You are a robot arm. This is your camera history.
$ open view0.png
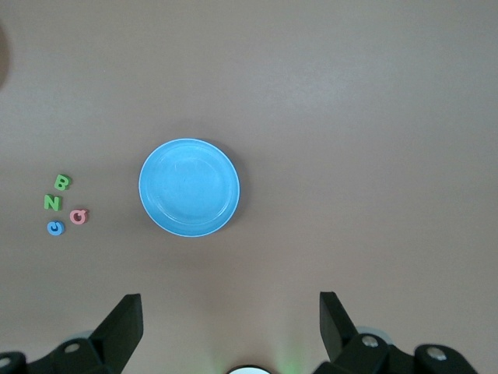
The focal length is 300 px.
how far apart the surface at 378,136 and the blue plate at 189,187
It comes to 38.4 centimetres.

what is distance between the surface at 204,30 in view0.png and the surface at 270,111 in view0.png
About 19.0 centimetres.

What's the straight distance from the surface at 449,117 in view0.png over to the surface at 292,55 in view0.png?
Around 32.1 centimetres, point to point.

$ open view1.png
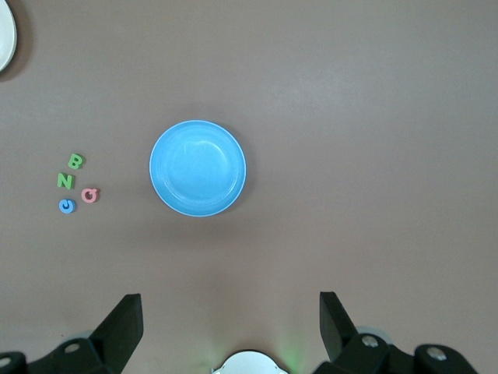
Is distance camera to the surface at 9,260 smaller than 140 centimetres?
Yes

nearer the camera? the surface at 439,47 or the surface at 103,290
The surface at 439,47, it seems.

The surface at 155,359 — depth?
It's about 73.0 centimetres away.

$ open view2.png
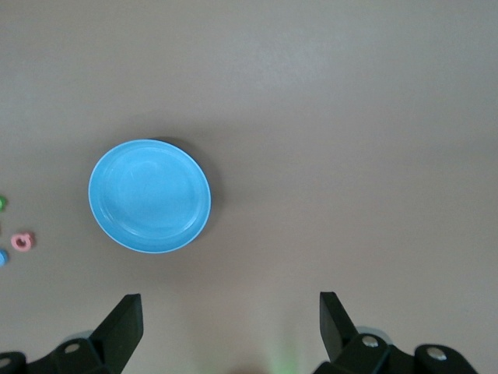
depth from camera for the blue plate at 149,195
The depth is 51.2 centimetres.

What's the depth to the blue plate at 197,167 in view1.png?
Roughly 63.3 centimetres from the viewpoint.

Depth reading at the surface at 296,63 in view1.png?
59.1 centimetres, roughly.

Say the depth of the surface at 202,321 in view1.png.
70.5 centimetres from the camera.

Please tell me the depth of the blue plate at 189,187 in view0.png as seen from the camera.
About 60.8 centimetres from the camera.

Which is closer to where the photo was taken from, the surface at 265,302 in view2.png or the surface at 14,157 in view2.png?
It's the surface at 14,157 in view2.png.

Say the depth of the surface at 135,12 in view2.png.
About 43.5 centimetres.

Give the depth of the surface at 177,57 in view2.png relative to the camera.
The surface at 177,57 in view2.png sits about 45.5 centimetres away.

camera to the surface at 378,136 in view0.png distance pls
About 57.8 centimetres.

